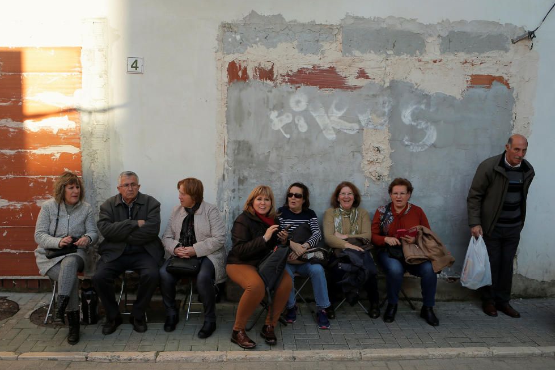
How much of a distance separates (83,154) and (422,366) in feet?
14.0

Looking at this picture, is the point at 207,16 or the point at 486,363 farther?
the point at 207,16

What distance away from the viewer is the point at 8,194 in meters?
5.25

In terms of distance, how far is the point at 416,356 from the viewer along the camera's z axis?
4.06 metres

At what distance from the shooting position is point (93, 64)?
5151 mm

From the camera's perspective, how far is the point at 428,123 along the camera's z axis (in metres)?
5.38

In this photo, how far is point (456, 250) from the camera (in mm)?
5555

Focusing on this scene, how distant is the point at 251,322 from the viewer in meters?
4.67

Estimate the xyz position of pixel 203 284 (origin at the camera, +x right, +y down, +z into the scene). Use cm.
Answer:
(-74, 99, 446)

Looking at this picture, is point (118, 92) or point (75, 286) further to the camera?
point (118, 92)

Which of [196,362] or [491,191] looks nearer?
[196,362]

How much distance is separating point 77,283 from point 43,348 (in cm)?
65

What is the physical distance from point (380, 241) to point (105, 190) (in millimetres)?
3260

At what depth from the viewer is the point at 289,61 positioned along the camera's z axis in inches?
208

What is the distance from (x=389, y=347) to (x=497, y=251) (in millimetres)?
1877

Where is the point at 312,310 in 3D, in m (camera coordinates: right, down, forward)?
(0.40, 1.42, 5.03)

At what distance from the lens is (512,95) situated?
17.7ft

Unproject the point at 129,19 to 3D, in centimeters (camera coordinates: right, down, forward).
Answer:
(-170, -191, 515)

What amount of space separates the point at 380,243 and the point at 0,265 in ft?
14.7

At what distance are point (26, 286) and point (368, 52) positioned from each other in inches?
195

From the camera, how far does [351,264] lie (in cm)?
470
